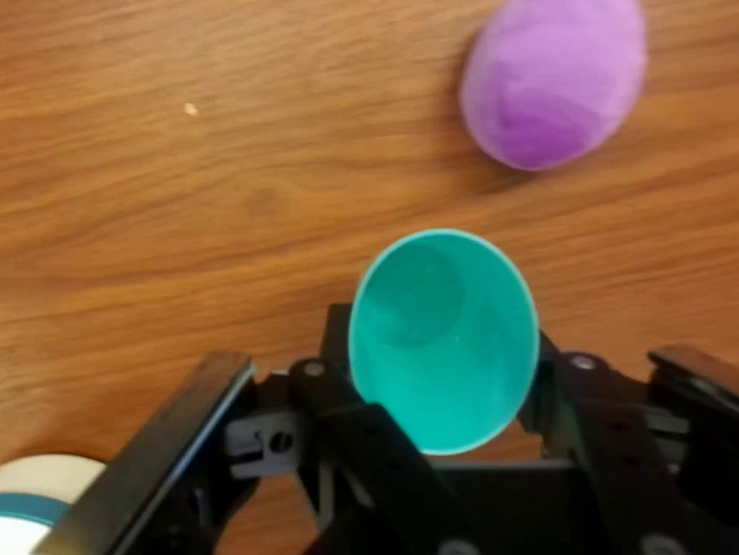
Between pixel <527, 453> and pixel <642, 178>, the one that lies farther from the camera is pixel <642, 178>.
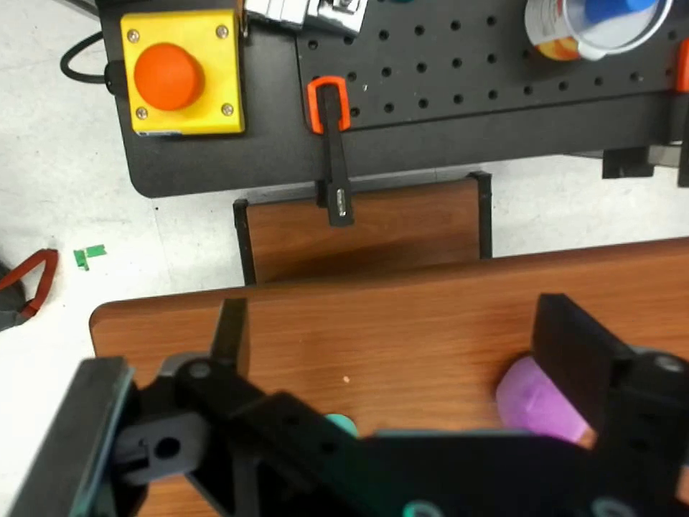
Between pixel <444, 261> and pixel <316, 323>, the one that lies farther from the camera is pixel <444, 261>.
